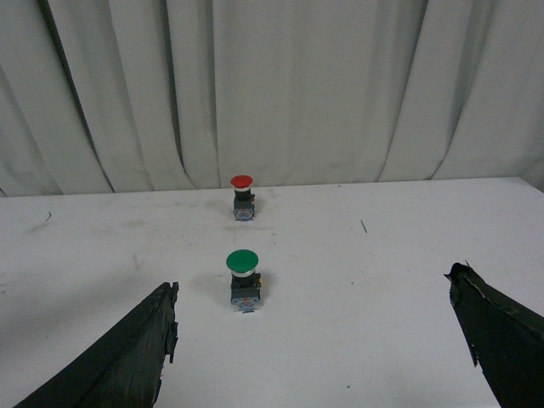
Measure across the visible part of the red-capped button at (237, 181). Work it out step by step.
Real span: about 3.7 cm
Endpoints: (230, 181), (252, 181)
Span in the image = 252 - 230 = 22 px
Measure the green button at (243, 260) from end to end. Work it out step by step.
Real span: about 3.7 cm
Endpoints: (228, 265), (257, 256)
Span in the image = sqrt((257 - 228)^2 + (265 - 256)^2) = 30 px
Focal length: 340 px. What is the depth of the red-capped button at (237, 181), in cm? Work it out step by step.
Depth = focal length * real span / span in the image = 340 * 3.7 / 22 = 57.2 cm
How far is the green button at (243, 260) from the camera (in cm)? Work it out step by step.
Depth = focal length * real span / span in the image = 340 * 3.7 / 30 = 41.9 cm
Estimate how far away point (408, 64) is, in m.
0.579
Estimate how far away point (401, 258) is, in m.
0.513
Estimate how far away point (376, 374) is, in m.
0.355
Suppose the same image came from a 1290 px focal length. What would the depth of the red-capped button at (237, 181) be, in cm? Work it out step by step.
Depth = focal length * real span / span in the image = 1290 * 3.7 / 22 = 217.0 cm
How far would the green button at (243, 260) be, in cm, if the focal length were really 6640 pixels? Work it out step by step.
Depth = focal length * real span / span in the image = 6640 * 3.7 / 30 = 818.9 cm
